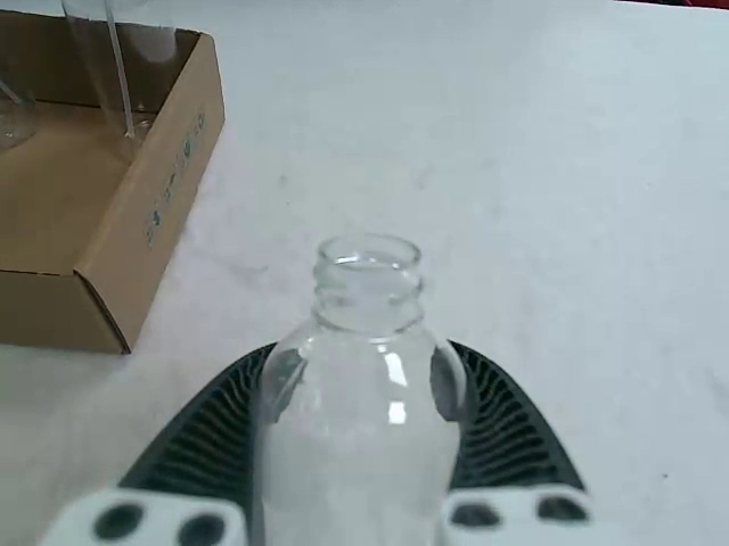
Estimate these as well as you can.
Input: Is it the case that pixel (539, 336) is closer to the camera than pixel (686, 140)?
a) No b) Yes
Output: b
